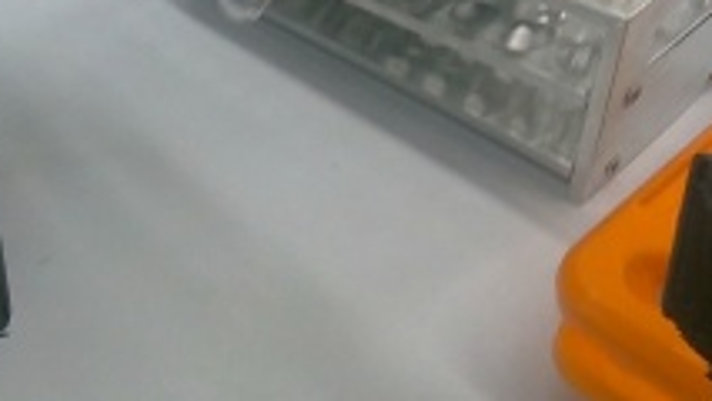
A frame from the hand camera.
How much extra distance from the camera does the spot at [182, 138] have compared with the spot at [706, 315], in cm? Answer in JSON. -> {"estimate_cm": 21.0}
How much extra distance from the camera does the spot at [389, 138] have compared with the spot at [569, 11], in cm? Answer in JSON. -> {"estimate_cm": 7.0}
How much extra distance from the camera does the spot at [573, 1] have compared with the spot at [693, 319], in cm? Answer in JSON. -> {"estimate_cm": 13.1}
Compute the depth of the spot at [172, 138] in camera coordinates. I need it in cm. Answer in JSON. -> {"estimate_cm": 29.7}
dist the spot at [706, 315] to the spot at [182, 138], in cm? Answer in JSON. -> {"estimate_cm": 24.1}
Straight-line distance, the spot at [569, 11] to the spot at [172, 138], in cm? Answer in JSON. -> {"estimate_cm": 16.2}
